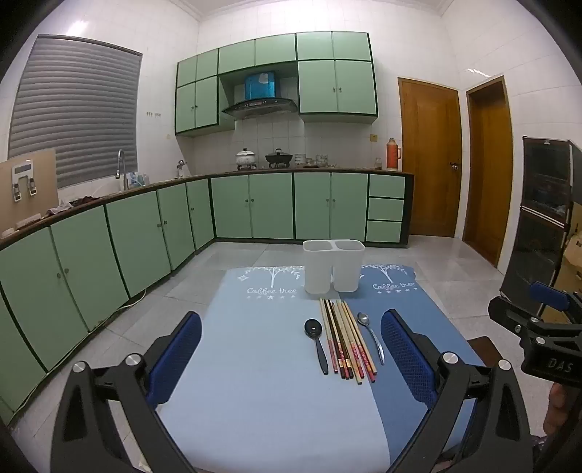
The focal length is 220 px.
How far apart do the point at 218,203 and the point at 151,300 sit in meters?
1.335

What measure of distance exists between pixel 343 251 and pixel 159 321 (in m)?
1.237

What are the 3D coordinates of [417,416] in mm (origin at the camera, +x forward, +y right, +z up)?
(219, 190, -252)

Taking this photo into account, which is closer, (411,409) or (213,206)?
(411,409)

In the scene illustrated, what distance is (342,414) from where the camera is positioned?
252mm

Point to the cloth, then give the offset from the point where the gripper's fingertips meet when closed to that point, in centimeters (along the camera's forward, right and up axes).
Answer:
(255, 400), offset (15.1, -5.4, -20.1)

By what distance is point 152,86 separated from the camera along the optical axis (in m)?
1.641

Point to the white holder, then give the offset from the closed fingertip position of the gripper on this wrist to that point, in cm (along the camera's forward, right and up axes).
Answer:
(334, 266), offset (41.8, 10.8, -1.2)

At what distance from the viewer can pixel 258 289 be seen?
1.933 ft

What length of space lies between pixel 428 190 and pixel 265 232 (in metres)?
2.065

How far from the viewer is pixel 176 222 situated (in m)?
1.766

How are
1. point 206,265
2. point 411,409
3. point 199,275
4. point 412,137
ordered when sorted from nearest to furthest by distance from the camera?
1. point 411,409
2. point 199,275
3. point 206,265
4. point 412,137

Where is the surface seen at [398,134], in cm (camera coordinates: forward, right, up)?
(218.0, 128.6, 134.2)

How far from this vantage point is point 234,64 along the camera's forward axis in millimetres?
1802

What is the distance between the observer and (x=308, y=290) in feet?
1.875

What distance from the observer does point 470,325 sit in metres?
0.977

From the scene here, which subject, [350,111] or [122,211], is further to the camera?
[350,111]

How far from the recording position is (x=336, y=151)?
241.4cm

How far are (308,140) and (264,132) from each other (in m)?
0.557
